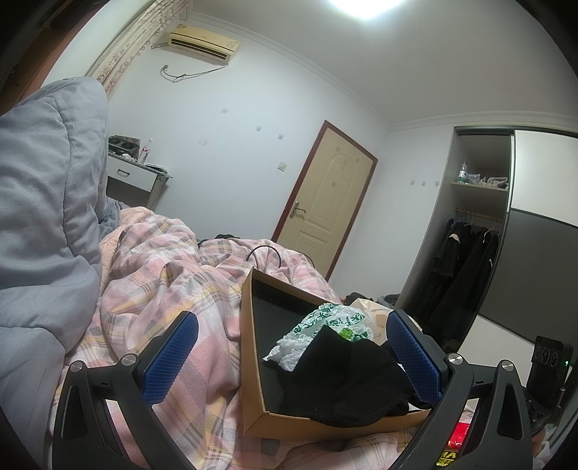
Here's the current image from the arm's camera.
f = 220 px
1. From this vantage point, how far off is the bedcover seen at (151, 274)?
0.28 metres
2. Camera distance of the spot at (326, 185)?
2.49 metres
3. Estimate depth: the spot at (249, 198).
2.20 metres
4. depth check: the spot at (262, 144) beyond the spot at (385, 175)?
no
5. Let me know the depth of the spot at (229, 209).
2.14 metres
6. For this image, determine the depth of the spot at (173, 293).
0.17 metres
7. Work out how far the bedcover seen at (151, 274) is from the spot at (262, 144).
2.13 metres
